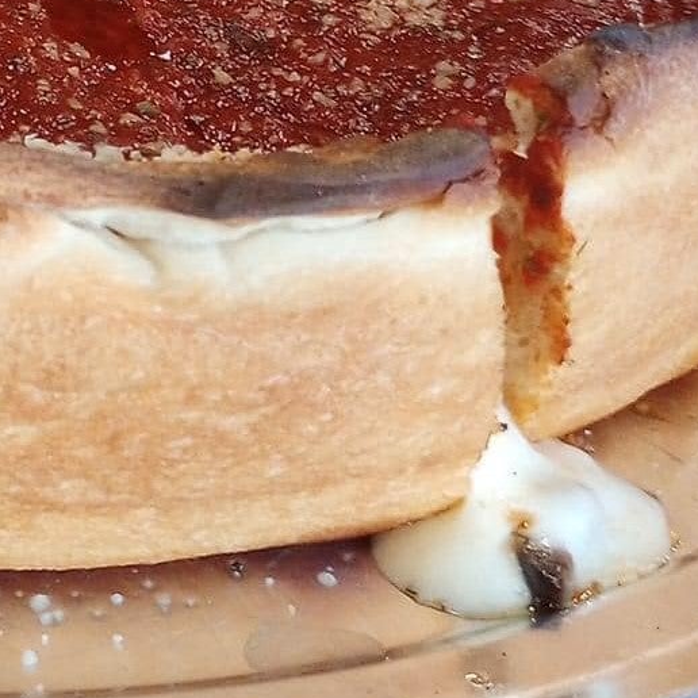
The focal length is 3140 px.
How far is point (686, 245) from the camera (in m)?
0.433
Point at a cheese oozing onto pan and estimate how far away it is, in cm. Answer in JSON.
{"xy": [528, 533], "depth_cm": 41.7}
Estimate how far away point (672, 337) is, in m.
0.439
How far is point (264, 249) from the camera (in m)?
0.407
